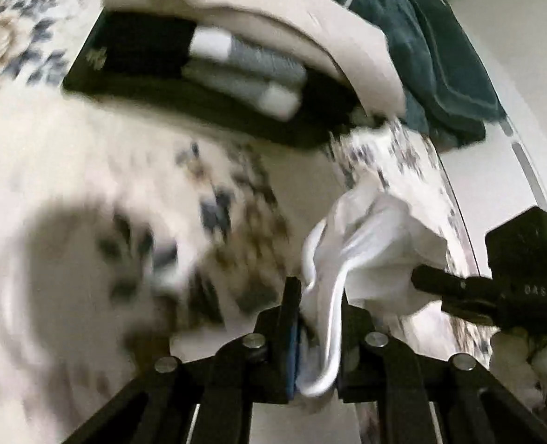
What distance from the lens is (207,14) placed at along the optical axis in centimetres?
16.3

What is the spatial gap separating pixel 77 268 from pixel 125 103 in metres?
0.169

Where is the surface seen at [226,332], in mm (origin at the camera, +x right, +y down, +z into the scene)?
(-44, 97, 237)

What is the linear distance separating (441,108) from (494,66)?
59.3cm

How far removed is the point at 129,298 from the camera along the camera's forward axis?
0.204 m

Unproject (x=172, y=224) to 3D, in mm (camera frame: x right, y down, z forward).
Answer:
(-94, 3, 254)

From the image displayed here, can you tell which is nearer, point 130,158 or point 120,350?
point 120,350

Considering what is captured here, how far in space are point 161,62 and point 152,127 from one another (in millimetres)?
91

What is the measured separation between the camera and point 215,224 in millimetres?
282

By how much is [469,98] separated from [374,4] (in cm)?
43.3

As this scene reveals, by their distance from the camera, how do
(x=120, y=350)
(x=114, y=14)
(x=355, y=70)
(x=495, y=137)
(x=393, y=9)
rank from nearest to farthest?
(x=114, y=14) → (x=120, y=350) → (x=355, y=70) → (x=393, y=9) → (x=495, y=137)

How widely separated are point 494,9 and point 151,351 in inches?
70.37

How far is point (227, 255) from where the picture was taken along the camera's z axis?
27.6 centimetres

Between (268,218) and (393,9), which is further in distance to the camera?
(393,9)

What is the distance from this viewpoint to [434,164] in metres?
0.851

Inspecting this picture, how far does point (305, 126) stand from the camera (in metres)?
0.301

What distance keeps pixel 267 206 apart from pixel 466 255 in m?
0.780

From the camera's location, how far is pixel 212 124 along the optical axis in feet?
0.965

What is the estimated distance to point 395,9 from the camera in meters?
0.612

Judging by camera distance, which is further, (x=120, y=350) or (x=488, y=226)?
(x=488, y=226)

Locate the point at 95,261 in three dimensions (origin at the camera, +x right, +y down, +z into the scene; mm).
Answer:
(-145, 33, 197)

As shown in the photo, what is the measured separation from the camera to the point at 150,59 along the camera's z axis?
186 millimetres

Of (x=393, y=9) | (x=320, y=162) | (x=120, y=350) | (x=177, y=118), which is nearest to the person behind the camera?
(x=120, y=350)
